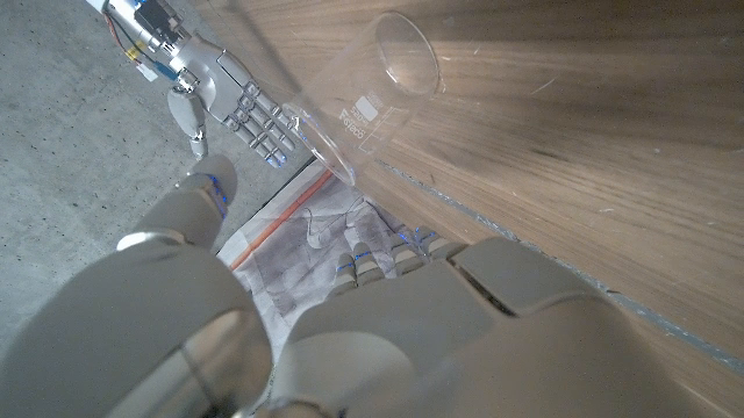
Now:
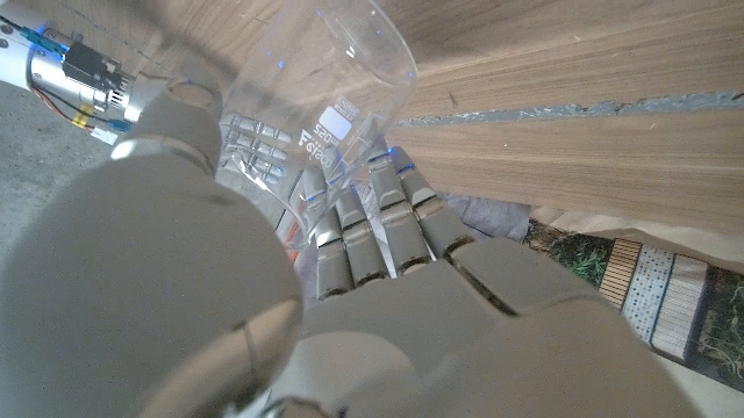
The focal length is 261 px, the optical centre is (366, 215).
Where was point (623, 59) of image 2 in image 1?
[542, 225]
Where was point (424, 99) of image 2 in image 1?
[413, 166]
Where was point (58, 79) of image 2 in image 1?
[128, 16]
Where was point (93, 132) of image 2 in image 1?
[139, 66]
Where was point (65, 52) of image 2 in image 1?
[141, 3]
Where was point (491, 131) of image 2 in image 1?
[457, 216]
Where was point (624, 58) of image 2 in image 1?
[543, 224]
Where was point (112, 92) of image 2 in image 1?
[166, 43]
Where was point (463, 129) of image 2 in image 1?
[438, 202]
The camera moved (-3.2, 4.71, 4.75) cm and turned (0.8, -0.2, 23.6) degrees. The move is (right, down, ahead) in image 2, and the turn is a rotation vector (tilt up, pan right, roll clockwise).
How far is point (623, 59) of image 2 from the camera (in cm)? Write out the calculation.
Match in image 1: (542, 225)
Lens distortion: small, but non-square pixels can throw off triangulation
Depth ≈ 18.0 cm
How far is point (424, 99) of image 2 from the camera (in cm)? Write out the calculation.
Match in image 1: (413, 166)
Lens distortion: small, but non-square pixels can throw off triangulation
Depth ≈ 30.1 cm
